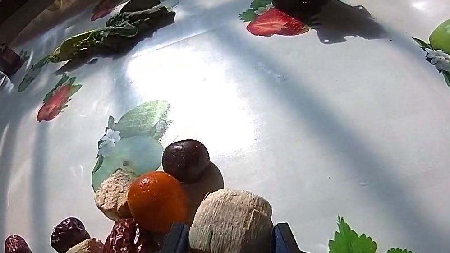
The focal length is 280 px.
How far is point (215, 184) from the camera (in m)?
0.156
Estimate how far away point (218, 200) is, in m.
0.117
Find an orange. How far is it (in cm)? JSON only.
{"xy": [155, 197], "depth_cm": 13.1}
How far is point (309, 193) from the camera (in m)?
0.136
